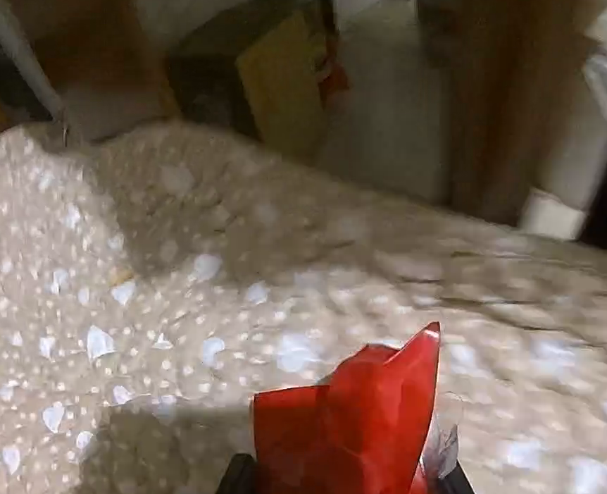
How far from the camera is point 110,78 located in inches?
7.38

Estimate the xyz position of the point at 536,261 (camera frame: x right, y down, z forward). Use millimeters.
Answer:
(70, 1, 118)

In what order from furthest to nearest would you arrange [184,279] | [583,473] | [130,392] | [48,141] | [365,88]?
[365,88], [48,141], [184,279], [130,392], [583,473]

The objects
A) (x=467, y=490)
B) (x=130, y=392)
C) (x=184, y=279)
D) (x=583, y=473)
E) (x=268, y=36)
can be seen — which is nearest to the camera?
(x=467, y=490)

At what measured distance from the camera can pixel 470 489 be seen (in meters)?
0.08

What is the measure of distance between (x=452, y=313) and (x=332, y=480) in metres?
0.07

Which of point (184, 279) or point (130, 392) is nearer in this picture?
point (130, 392)

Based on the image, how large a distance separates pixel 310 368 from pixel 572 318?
0.09 m

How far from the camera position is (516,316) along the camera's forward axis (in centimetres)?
13.1

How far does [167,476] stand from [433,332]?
4.06 inches

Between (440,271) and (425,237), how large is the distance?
0.53 inches

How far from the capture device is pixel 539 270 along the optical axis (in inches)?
4.69

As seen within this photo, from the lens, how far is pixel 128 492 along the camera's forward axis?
12.8 centimetres

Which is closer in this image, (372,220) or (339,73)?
(372,220)

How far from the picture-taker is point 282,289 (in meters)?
0.17

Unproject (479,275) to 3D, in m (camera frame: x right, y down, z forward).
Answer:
(0.056, 0.008, 0.131)

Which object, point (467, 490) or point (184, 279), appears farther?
point (184, 279)

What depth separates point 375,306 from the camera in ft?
0.50

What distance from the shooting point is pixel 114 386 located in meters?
0.16

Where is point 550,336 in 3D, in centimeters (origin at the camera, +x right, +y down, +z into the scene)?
(8.4, 2.7, 12.8)

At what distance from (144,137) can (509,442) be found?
0.20 m

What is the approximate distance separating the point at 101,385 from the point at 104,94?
0.471ft

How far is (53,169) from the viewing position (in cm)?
26.9
